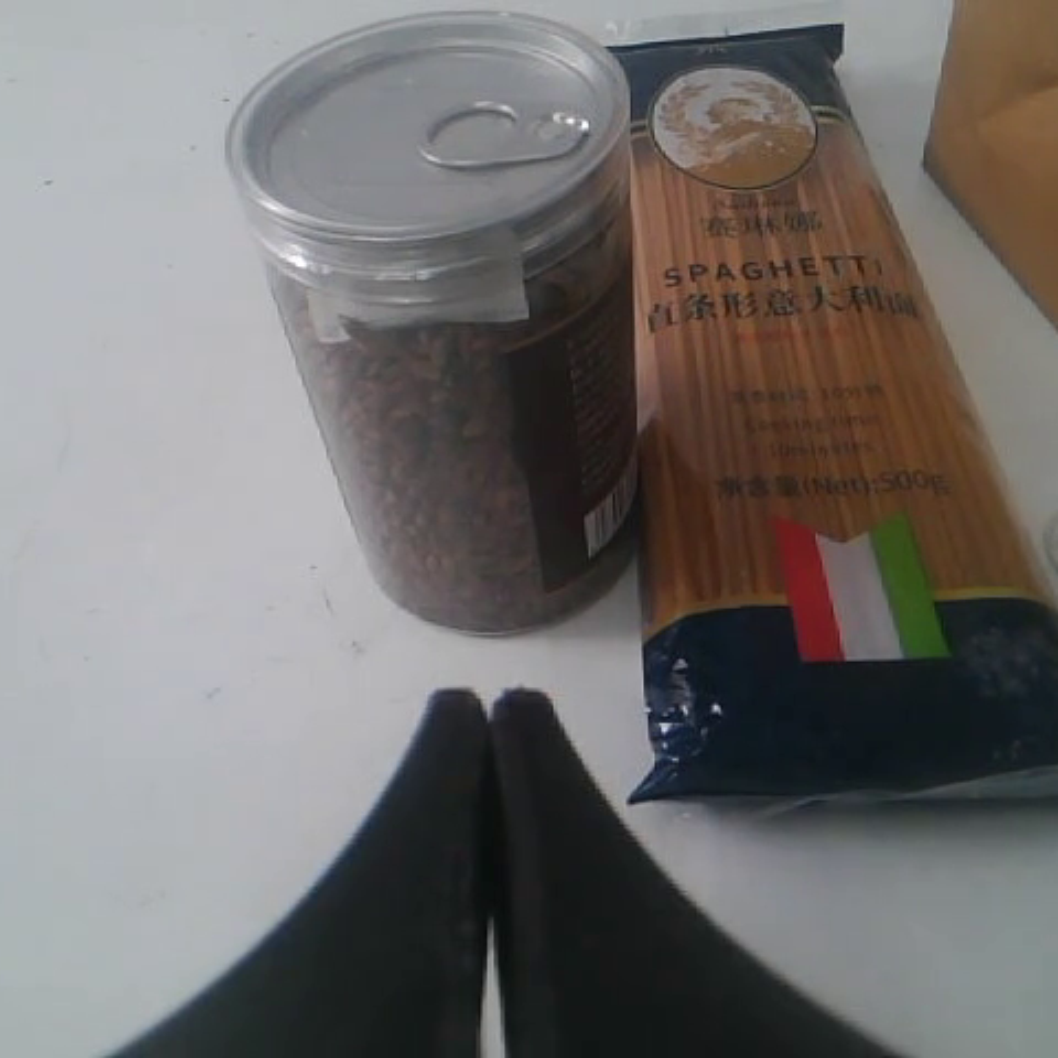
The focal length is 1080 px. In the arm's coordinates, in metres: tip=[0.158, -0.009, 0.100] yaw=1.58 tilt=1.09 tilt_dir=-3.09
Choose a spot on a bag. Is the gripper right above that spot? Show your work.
Bag: at (1056, 122)
Spot straight below the gripper: (533, 1052)
Error right in the picture ≈ 0.143 m
Error up in the picture ≈ 0.196 m
Picture right, in the arm's axes = (cos(yaw), sin(yaw)) = (cos(1.58), sin(1.58)) = (-0.009, 1.000)
Picture up, in the arm's axes = (-sin(yaw), cos(yaw)) = (-1.000, -0.009)
Move = error right × picture right + error up × picture up = 0.143 × (-0.009, 1.000) + 0.196 × (-1.000, -0.009) = (-0.197, 0.141) m
Goal = tip + move = (0.158, -0.009) + (-0.197, 0.141) = (-0.039, 0.132) m
Distance to move = √((-0.197)² + 0.141²) = 0.242 m
Lined up (within 0.02 m)? 0.242 ≥ 0.02, so no
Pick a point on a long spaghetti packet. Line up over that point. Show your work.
Long spaghetti packet: at (856, 633)
Spot straight below the gripper: (533, 1052)
Error right in the picture ≈ 0.071 m
Error up in the picture ≈ 0.068 m
Picture right, in the arm's axes = (cos(yaw), sin(yaw)) = (cos(1.58), sin(1.58)) = (-0.009, 1.000)
Picture up, in the arm's axes = (-sin(yaw), cos(yaw)) = (-1.000, -0.009)
Move = error right × picture right + error up × picture up = 0.071 × (-0.009, 1.000) + 0.068 × (-1.000, -0.009) = (-0.069, 0.070) m
Goal = tip + move = (0.158, -0.009) + (-0.069, 0.070) = (0.089, 0.061) m
Distance to move = √((-0.069)² + 0.070²) = 0.098 m
Lined up already (within 0.02 m)? 0.098 ≥ 0.02, so no
